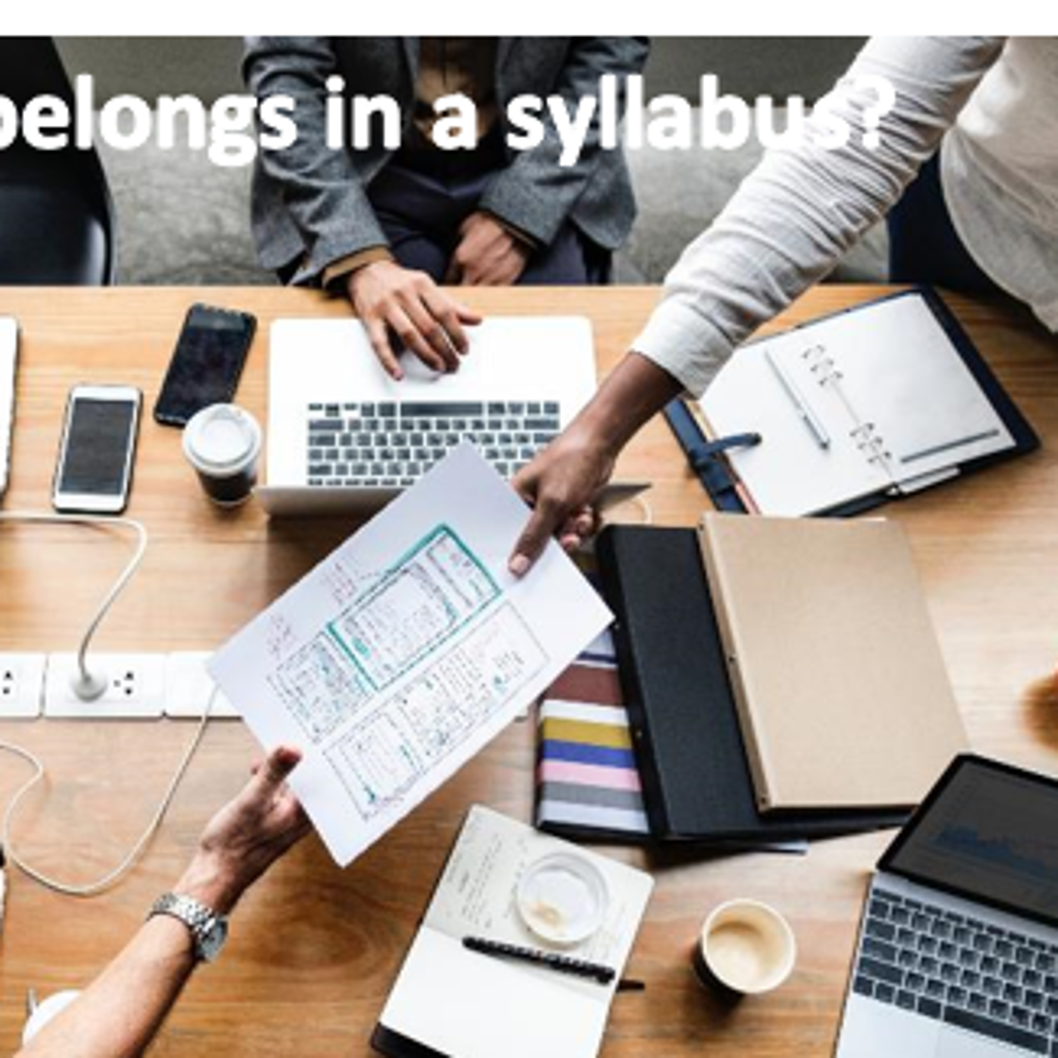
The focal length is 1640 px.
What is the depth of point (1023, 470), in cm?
149.6
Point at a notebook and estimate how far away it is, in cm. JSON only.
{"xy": [851, 411], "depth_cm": 151.3}
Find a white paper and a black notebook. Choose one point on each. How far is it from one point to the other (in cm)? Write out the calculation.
White paper: at (408, 649), depth ≈ 132.1 cm
Black notebook: at (691, 698), depth ≈ 135.0 cm
Gap across the image ≈ 23.8 cm
Depth gap = 135.0 - 132.1 = 2.9 cm
Straight-line distance = sqrt(gap across the image^2 + depth gap^2) = sqrt(23.8^2 + 2.9^2) = 24.0 cm
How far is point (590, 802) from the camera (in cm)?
133.3
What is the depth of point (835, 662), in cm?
136.4
